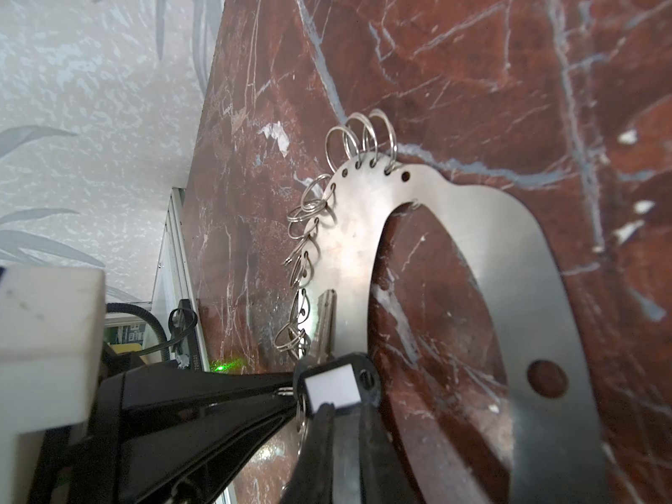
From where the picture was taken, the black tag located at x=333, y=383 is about 12.0 cm away.
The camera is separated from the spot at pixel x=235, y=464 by 14.7 cm.
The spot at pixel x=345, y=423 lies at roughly 12.1 cm from the camera.
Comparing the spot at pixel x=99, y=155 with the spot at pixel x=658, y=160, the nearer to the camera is the spot at pixel x=658, y=160.
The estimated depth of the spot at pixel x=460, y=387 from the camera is 9.3 cm.
